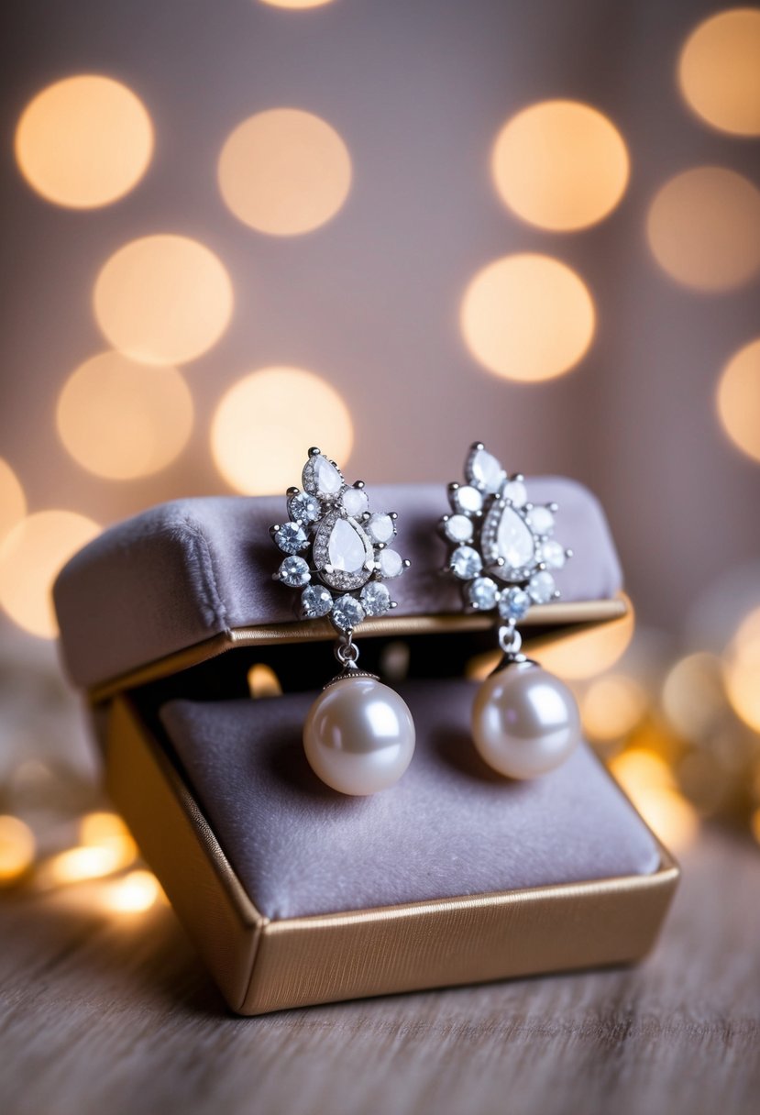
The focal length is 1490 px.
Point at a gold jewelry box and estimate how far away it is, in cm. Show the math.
Location: (309, 840)
Edges: (60, 581), (639, 955)
Apparent span = sqrt((639 - 60)^2 + (955 - 581)^2) = 689 px
Physical span: about 7.6 cm
Depth = focal length * physical span / apparent span = 1490 * 7.6 / 689 = 16.4 cm
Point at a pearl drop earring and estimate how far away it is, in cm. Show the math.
Location: (346, 595)
Edges: (316, 448), (367, 793)
Apparent span = sqrt((367 - 316)^2 + (793 - 448)^2) = 349 px
Physical span: about 3.7 cm
Depth = focal length * physical span / apparent span = 1490 * 3.7 / 349 = 15.8 cm
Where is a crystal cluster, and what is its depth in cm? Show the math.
Location: (336, 546)
Edges: (310, 450), (357, 623)
Apparent span = sqrt((357 - 310)^2 + (623 - 450)^2) = 179 px
Physical span: about 1.9 cm
Depth = focal length * physical span / apparent span = 1490 * 1.9 / 179 = 15.8 cm
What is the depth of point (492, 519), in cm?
17.2
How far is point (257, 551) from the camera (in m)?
0.16
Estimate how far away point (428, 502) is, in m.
0.17
